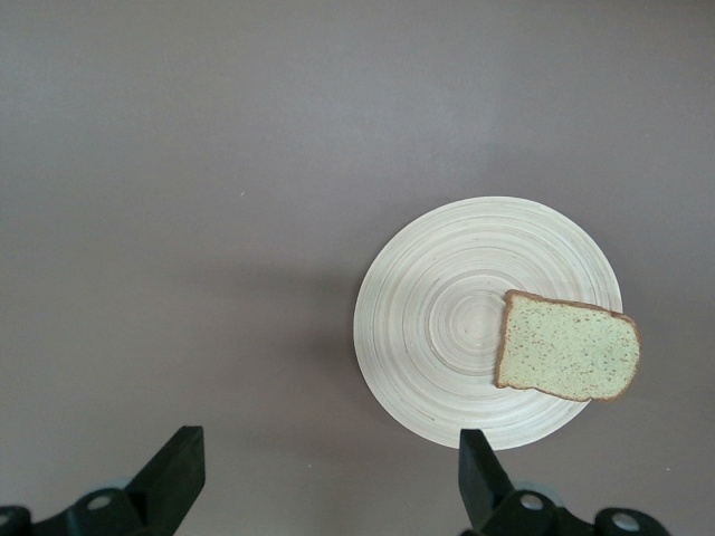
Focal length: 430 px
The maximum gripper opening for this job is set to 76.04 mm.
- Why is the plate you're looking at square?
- The plate isn't square; it's round.
- Distance of the spot at (530,124) from the lens (millimetres)?
- 480 millimeters.
- Checking: how far is the plate near (447,324) from the spot at (527,353) (millimetres)?
- 95 millimeters.
- Depth of the spot at (429,95) from the viewer (millimetres)?
- 478 millimeters.
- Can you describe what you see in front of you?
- I see a plain grey-brown surface with a round, pale plate on it, marked with concentric rings. A slice of bread rests on the plate and sticks out slightly past its right edge. Two dark gripper fingers are visible along the bottom of the view.
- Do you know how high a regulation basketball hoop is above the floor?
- A regulation basketball rim is 10 feet, or about 3.05 metres, above the floor.
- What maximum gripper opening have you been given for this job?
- The maximum gripper opening is 76.04 mm.
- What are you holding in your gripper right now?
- Nothing, it's empty.
